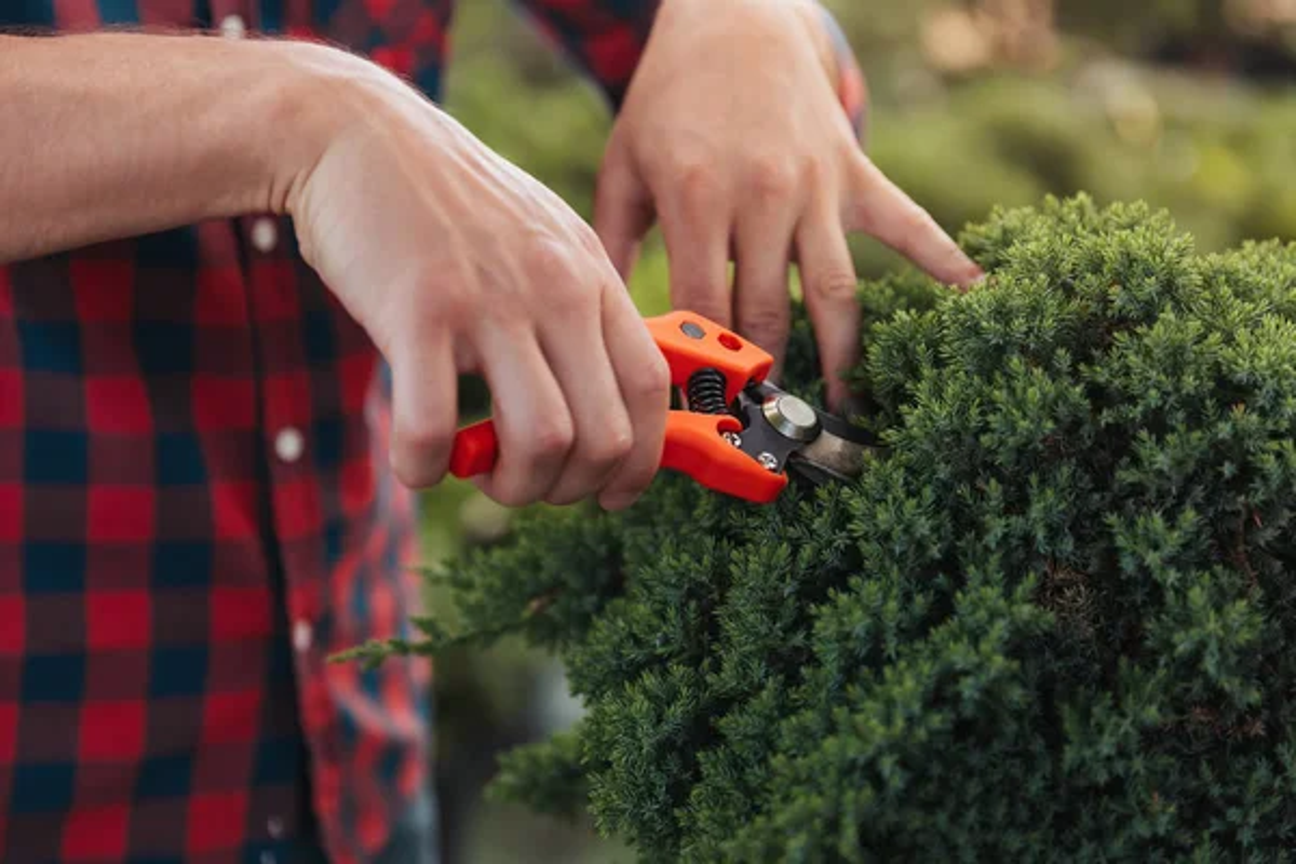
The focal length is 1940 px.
how long the orange handle located at <679, 454> is? In millimeters, please.
Answer: 126 millimetres
the pruning shears how wide
In millimeters, please.
Answer: 62 millimetres
Jaw opening for the orange handle located at <679, 454>? In millimeters, please.
Answer: 20 millimetres
What's the z-distance of the pruning shears from the camera? In millimeters, please.
Answer: 737 millimetres
